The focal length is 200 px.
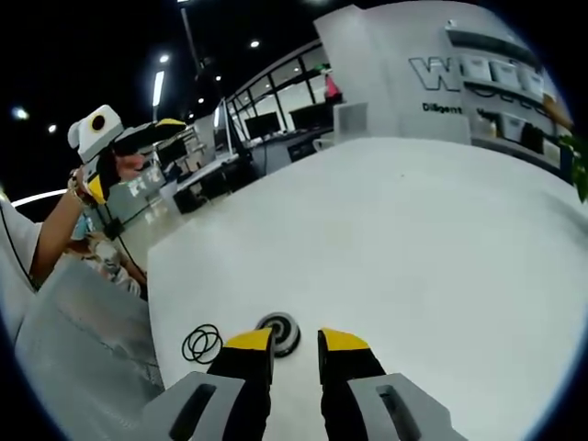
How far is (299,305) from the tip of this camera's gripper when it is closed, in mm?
76

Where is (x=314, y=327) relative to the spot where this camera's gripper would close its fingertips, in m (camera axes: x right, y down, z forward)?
(0.014, 0.029, 0.047)

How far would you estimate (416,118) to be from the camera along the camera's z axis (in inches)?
32.92

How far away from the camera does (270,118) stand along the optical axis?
7.982 ft

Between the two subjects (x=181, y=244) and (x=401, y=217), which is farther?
(x=181, y=244)

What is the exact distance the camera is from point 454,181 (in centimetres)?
32.3

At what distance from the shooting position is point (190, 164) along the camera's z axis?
3820 millimetres

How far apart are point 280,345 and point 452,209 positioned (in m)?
0.331

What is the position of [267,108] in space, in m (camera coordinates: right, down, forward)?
(-0.642, -2.809, 3.669)

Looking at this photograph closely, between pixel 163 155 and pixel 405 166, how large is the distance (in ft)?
12.301

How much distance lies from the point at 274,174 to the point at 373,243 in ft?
1.807

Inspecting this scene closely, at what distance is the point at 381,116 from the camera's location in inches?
71.56

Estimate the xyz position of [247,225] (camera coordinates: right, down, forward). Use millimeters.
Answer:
(-102, -18, 397)

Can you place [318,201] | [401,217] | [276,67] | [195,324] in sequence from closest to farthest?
[195,324], [401,217], [318,201], [276,67]

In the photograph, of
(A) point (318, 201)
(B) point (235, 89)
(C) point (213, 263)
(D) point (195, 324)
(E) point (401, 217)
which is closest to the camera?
(D) point (195, 324)

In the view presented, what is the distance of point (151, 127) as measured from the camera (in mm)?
176

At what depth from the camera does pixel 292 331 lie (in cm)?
15.6

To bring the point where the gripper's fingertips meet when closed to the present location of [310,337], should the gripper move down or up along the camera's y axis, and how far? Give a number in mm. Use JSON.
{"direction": "down", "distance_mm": 35}

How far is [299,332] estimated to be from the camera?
0.534ft

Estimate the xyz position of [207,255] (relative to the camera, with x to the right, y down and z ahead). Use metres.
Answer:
(-0.170, 0.041, 0.341)

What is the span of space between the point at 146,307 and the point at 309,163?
2.266 ft

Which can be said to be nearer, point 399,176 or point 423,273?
point 423,273

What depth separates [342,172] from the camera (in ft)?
1.722

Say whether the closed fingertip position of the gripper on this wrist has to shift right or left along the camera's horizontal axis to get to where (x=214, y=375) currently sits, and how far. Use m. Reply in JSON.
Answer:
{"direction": "left", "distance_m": 0.037}

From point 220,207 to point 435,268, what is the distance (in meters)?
0.566

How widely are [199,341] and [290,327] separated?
0.394ft

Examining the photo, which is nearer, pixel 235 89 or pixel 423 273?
pixel 423 273
